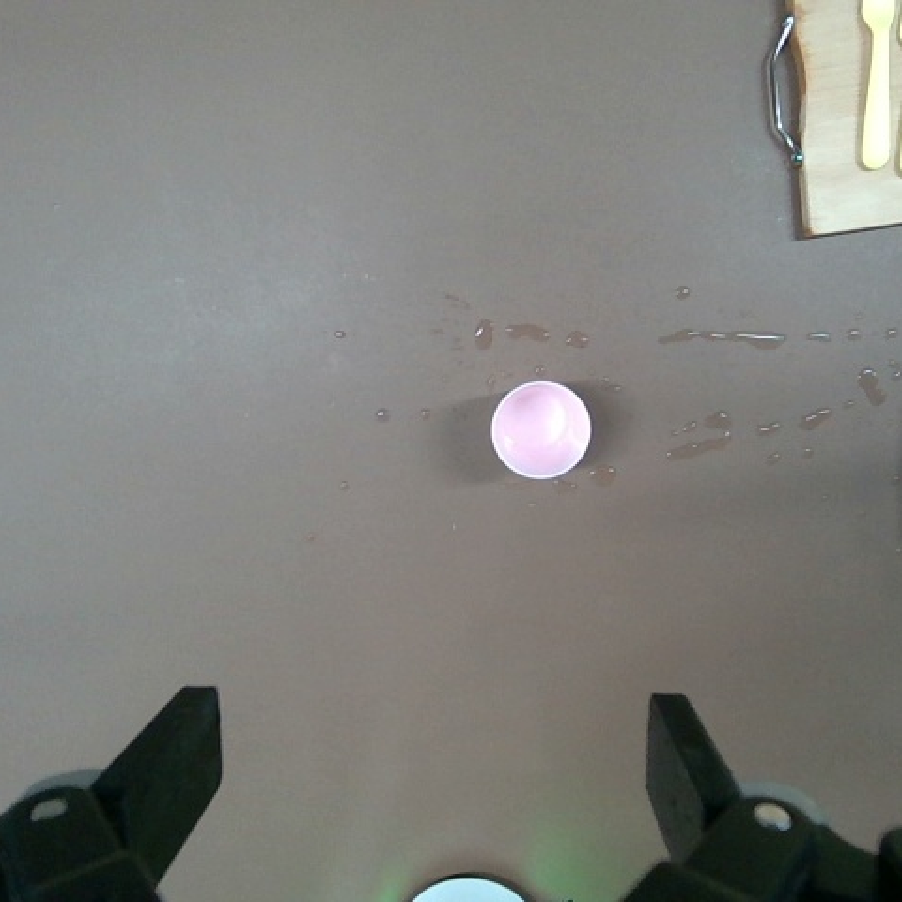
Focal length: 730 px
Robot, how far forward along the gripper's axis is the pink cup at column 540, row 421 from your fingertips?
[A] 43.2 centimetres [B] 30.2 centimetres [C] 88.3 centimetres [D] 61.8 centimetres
A
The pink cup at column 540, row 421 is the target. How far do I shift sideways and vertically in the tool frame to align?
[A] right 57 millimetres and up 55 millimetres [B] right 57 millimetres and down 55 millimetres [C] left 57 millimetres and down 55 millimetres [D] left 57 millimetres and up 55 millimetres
A
